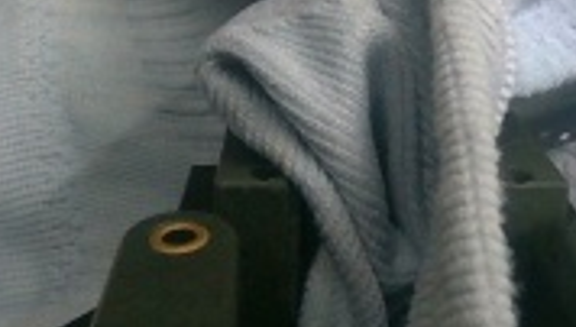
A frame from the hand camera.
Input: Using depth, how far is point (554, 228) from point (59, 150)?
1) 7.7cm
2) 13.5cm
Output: 1)
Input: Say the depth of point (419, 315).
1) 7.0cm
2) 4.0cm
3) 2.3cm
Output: 1)
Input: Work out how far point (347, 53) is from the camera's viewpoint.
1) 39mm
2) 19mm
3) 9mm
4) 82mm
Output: 4)
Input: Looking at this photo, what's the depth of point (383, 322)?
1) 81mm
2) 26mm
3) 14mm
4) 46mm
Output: 1)
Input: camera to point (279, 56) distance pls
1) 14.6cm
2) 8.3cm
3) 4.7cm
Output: 2)
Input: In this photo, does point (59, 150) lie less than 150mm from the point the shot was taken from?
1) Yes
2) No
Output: 1)
